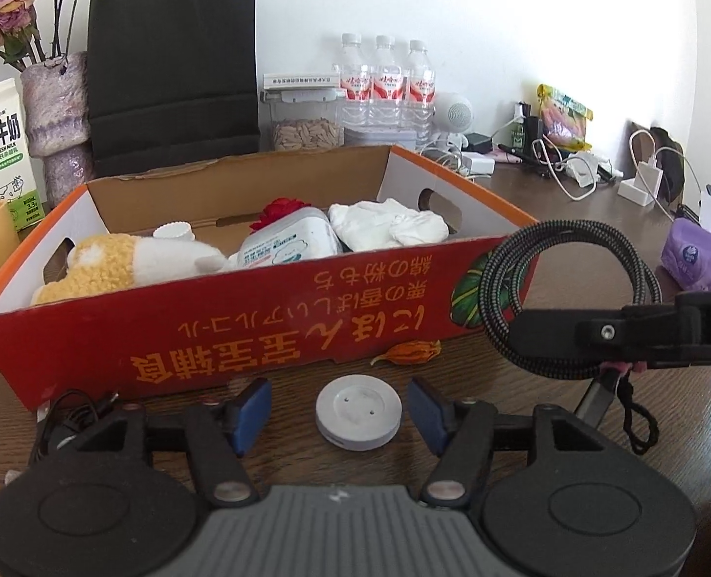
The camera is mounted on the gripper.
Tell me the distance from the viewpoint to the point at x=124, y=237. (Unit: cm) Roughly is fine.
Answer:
20 centimeters
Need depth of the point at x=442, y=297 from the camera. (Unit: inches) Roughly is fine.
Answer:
8 inches
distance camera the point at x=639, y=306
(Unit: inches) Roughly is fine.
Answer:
4 inches
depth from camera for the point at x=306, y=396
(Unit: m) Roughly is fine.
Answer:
0.18 meters
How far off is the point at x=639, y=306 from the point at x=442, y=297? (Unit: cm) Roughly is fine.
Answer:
11 centimeters
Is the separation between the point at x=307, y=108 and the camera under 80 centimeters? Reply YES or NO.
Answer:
YES
